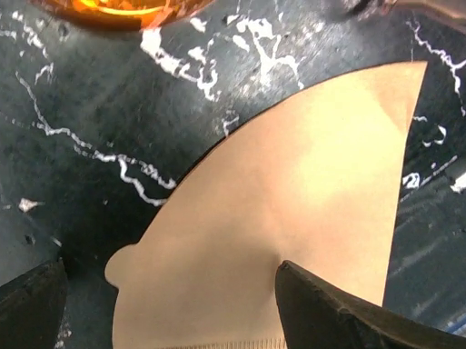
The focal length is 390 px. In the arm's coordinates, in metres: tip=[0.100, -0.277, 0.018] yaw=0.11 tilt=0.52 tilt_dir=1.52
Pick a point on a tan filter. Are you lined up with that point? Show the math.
Tan filter: pixel (288, 195)
Spot straight below the gripper: (168, 265)
Offset right in the image ≈ 0.044 m
Offset up in the image ≈ 0.027 m
Image right, in the arm's axes = (cos(yaw), sin(yaw)) = (cos(0.11), sin(0.11)) = (0.994, 0.110)
Image up, in the arm's axes = (-sin(yaw), cos(yaw)) = (-0.110, 0.994)
Move = offset right * image right + offset up * image up = 0.044 * (0.994, 0.110) + 0.027 * (-0.110, 0.994) = (0.041, 0.032) m
Target = tip + move = (0.100, -0.277) + (0.041, 0.032) = (0.141, -0.245) m
Distance to move = sqrt(0.041^2 + 0.032^2) = 0.052 m
Lined up (within 0.02 m)? 0.052 >= 0.02, so no
